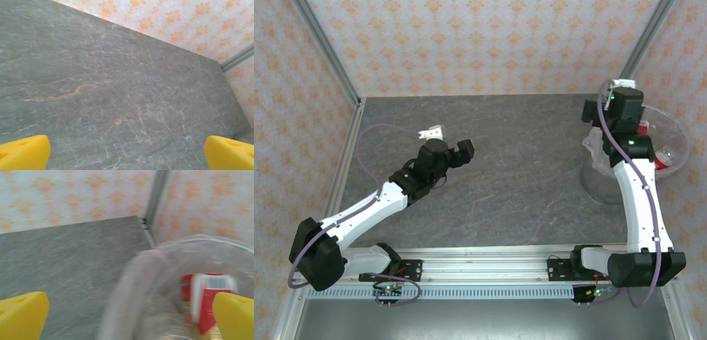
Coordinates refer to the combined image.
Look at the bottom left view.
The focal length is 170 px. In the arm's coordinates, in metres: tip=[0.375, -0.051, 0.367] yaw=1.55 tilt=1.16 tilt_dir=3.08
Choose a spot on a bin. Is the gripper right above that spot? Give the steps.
Bin: pixel (133, 272)
Spot straight below the gripper: (121, 332)
Error right in the picture ~ 0.010 m
Error up in the picture ~ 0.057 m
Picture right, in the arm's axes = (cos(yaw), sin(yaw)) = (cos(1.55), sin(1.55)) = (0.021, 1.000)
Picture up, in the arm's axes = (-sin(yaw), cos(yaw)) = (-1.000, 0.021)
Move = error right * picture right + error up * picture up = 0.010 * (0.021, 1.000) + 0.057 * (-1.000, 0.021) = (-0.057, 0.011) m
New position = tip + move = (0.375, -0.051) + (-0.057, 0.011) = (0.318, -0.040) m
Length of the move = sqrt((-0.057)**2 + 0.011**2) = 0.058 m
Lined up (within 0.02 m)? 0.058 >= 0.02, so no
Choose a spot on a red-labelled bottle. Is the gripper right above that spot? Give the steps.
Red-labelled bottle: pixel (205, 300)
Spot straight below the gripper: (121, 332)
Error right in the picture ~ 0.105 m
Error up in the picture ~ 0.041 m
Picture right, in the arm's axes = (cos(yaw), sin(yaw)) = (cos(1.55), sin(1.55)) = (0.021, 1.000)
Picture up, in the arm's axes = (-sin(yaw), cos(yaw)) = (-1.000, 0.021)
Move = error right * picture right + error up * picture up = 0.105 * (0.021, 1.000) + 0.041 * (-1.000, 0.021) = (-0.039, 0.106) m
New position = tip + move = (0.375, -0.051) + (-0.039, 0.106) = (0.336, 0.055) m
Length of the move = sqrt((-0.039)**2 + 0.106**2) = 0.113 m
Lined up (within 0.02 m)? 0.113 >= 0.02, so no
